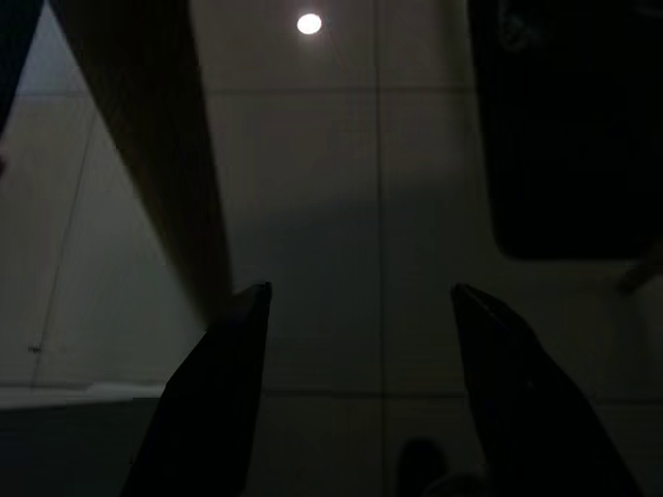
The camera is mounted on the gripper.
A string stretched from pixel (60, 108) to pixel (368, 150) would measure 68.7 cm.
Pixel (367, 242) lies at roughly 77.4 cm from the camera.
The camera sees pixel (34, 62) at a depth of 94.8 cm.
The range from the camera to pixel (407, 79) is 88.4 cm.
